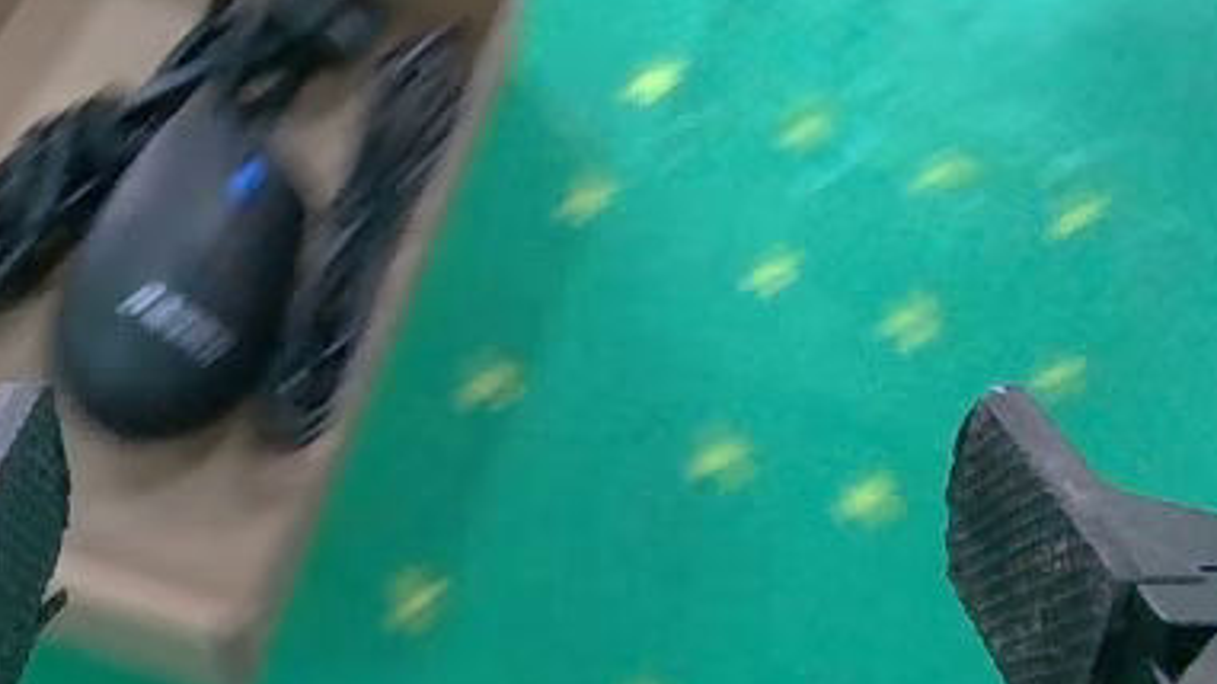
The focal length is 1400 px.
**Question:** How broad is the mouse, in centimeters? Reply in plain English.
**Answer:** The real width of the mouse is roughly 5.9 centimetres.

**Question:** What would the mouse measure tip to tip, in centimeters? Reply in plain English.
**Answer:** The maximum extent of the mouse is roughly 9.3 centimetres.

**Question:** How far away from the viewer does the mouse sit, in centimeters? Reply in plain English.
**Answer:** The mouse is at a depth of 37.5 centimetres.

